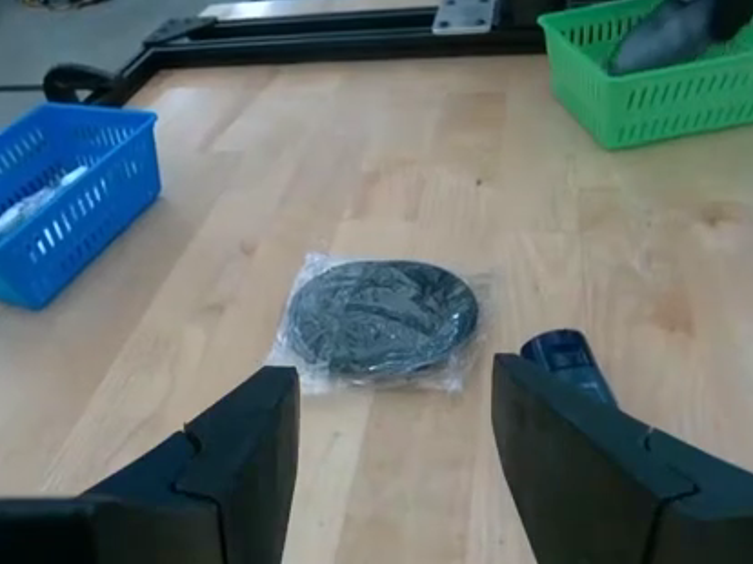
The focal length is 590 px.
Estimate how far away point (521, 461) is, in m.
0.092
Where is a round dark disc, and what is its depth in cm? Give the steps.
Position in the image: (381, 313)
Edges: (288, 319), (475, 319)
Size in pixels = 475 - 288 = 187 px
Real size ≈ 9.4 cm
Depth = focal length · real size / size in pixels = 590 · 9.4 / 187 = 29.7 cm
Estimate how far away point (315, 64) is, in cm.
55.9
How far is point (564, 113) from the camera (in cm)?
42.7
